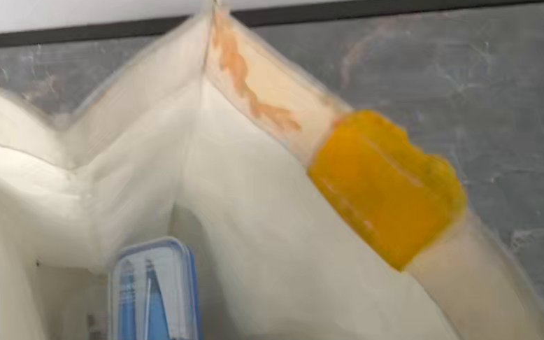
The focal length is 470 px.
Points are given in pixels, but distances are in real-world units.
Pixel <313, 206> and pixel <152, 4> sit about 32.6 cm from each other.
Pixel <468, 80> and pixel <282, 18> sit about 15.4 cm from each other.
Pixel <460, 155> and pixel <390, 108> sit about 5.4 cm from each other.
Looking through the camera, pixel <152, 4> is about 44.3 cm away.
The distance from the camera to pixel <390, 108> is 40.7 cm.
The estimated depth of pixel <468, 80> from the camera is 42.2 cm.
